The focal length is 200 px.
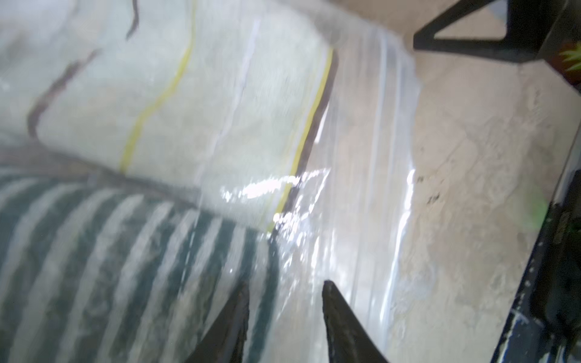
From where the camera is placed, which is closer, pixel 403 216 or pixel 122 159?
pixel 122 159

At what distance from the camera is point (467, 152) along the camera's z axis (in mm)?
228

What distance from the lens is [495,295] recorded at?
188 millimetres

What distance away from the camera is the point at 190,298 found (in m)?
0.104

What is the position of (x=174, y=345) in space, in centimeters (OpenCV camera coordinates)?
(-5.5, 7.6, 9.8)

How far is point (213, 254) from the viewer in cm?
11.3

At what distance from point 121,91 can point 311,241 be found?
0.166m

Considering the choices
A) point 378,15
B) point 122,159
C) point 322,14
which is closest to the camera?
point 122,159

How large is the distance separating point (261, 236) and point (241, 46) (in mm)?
133

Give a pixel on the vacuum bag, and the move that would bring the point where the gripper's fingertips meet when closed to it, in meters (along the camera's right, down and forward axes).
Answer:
(371,157), offset (0.081, -0.070, 0.105)

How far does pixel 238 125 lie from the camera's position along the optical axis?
0.144 m

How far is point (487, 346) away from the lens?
173 mm

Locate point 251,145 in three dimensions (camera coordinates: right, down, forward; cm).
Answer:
(-2.6, -2.1, 14.3)

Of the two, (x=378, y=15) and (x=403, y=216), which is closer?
(x=403, y=216)

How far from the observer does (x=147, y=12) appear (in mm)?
151

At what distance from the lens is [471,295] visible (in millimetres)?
183

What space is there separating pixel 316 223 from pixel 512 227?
0.708 feet

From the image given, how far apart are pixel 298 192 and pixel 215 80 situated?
103mm
